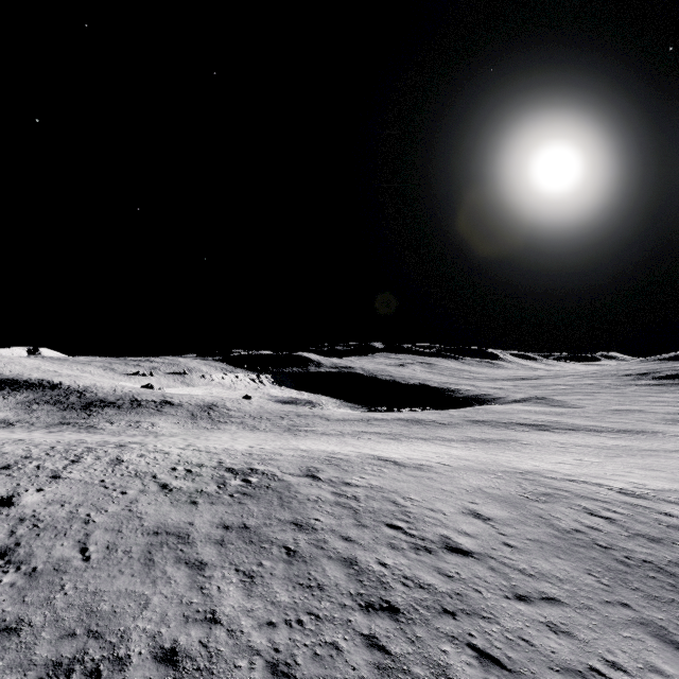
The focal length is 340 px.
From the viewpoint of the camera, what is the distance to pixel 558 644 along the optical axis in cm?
715

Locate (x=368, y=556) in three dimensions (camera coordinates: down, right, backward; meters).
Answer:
(6.56, 0.88, -10.26)

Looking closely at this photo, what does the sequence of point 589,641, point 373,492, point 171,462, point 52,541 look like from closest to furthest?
1. point 589,641
2. point 52,541
3. point 373,492
4. point 171,462

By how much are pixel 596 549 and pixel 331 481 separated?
1060 centimetres

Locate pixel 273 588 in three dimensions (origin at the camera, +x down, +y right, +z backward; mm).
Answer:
(6412, -1709, -8750)

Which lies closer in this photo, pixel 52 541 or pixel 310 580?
pixel 310 580

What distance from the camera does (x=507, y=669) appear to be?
654 centimetres

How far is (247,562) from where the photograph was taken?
9797 millimetres

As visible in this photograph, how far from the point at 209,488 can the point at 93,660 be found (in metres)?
8.81

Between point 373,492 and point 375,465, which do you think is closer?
point 373,492

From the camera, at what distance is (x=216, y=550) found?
34.1 feet

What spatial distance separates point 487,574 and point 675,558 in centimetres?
621

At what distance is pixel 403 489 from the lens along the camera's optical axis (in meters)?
16.0

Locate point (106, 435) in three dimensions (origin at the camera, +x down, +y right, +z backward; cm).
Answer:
(1055, -2559, -3731)

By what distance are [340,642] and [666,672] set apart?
633cm

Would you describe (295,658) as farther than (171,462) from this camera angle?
No

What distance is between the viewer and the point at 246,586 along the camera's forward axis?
347 inches

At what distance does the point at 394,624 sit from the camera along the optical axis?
763cm

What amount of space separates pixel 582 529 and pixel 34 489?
2182cm

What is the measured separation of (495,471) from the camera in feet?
65.9

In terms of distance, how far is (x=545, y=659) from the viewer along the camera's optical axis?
6.79m

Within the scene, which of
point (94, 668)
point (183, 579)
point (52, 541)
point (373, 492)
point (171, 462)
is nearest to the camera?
point (94, 668)

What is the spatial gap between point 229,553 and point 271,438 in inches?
1025
